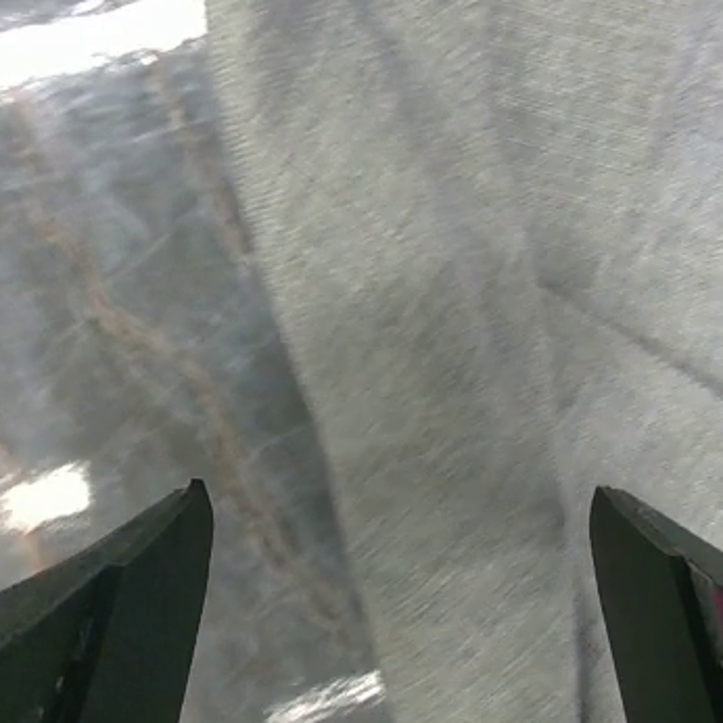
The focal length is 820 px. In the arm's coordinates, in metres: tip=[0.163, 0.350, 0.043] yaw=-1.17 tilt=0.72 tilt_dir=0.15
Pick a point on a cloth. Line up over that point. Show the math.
Cloth: at (667, 195)
Spot straight below the gripper: (382, 484)
Gap right in the picture ≈ 0.067 m
Gap up in the picture ≈ 0.058 m
Picture right, in the arm's axes = (cos(yaw), sin(yaw)) = (cos(-1.17), sin(-1.17)) = (0.390, -0.921)
Picture up, in the arm's axes = (-sin(yaw), cos(yaw)) = (0.921, 0.390)
Move = gap right × picture right + gap up × picture up = 0.067 × (0.390, -0.921) + 0.058 × (0.921, 0.390) = (0.080, -0.039) m
Goal = tip + move = (0.163, 0.350) + (0.080, -0.039) = (0.243, 0.311) m
Distance to move = √(0.080² + (-0.039)²) = 0.089 m
Lined up already (within 0.02 m)? 0.089 ≥ 0.02, so no
